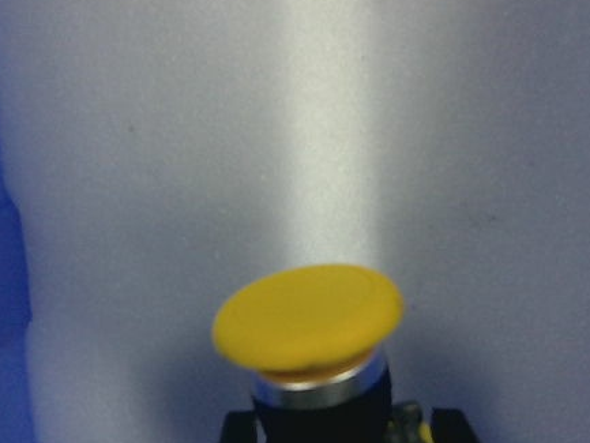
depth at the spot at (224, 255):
7 inches
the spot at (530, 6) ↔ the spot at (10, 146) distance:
5 inches
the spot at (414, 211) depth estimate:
7 inches
